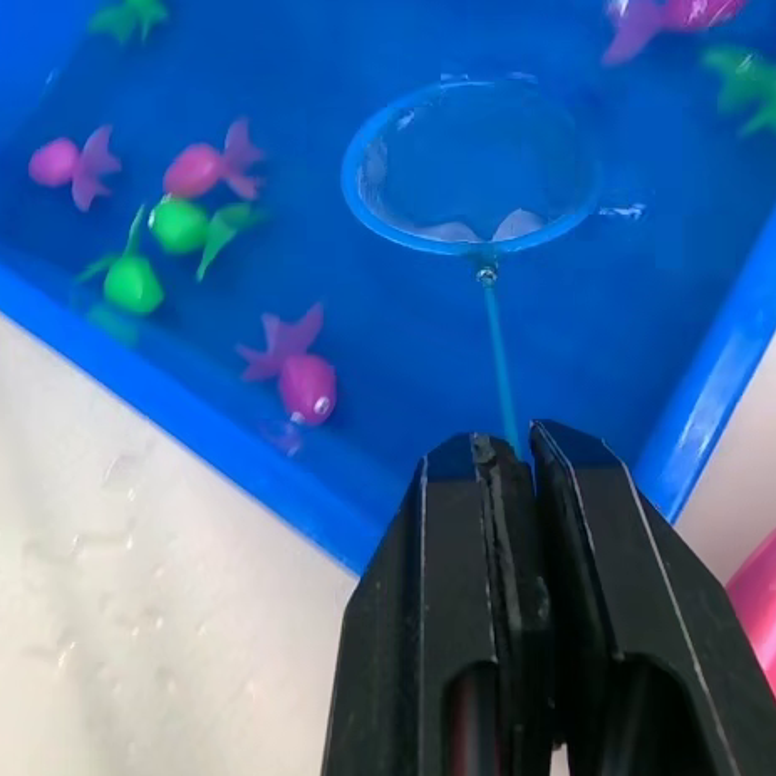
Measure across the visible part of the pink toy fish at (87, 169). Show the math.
Actual span ~ 3.2 cm
Edge pixels: (38, 183), (119, 161)
Span in the image = sqrt((119 - 38)**2 + (183 - 161)**2) = 84 px
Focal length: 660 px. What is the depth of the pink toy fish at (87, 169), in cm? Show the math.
Depth = focal length * actual span / span in the image = 660 * 3.2 / 84 = 25.1 cm
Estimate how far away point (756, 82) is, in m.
0.188
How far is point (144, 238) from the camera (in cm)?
22.9
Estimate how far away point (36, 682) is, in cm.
23.1
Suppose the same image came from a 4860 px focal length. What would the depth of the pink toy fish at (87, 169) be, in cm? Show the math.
Depth = focal length * actual span / span in the image = 4860 * 3.2 / 84 = 185.1 cm
